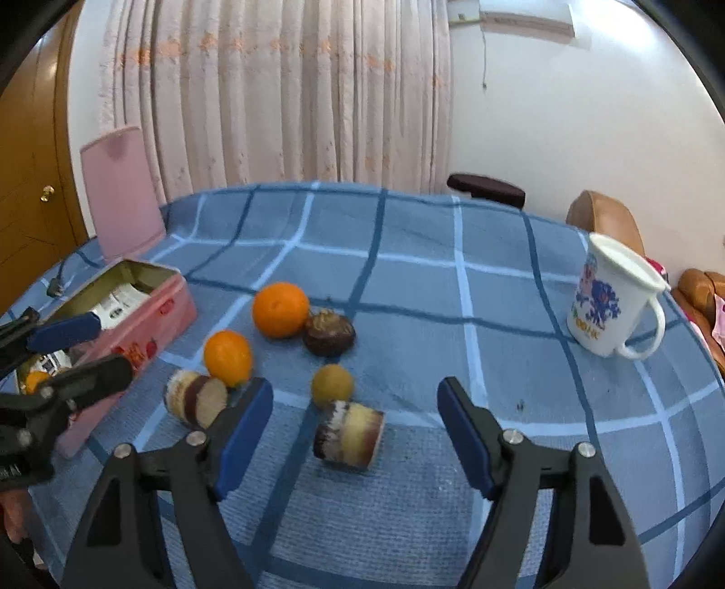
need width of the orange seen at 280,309 Approx. 4.5 centimetres.
